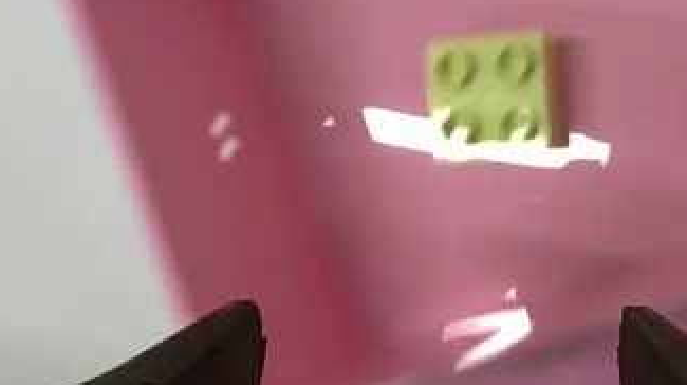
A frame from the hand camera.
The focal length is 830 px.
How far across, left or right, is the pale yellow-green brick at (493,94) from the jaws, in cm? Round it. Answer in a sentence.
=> The left/right displacement of the pale yellow-green brick at (493,94) relative to the tool tip is 1 centimeter right.
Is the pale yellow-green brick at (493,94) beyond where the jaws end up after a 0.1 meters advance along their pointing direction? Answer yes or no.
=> No.
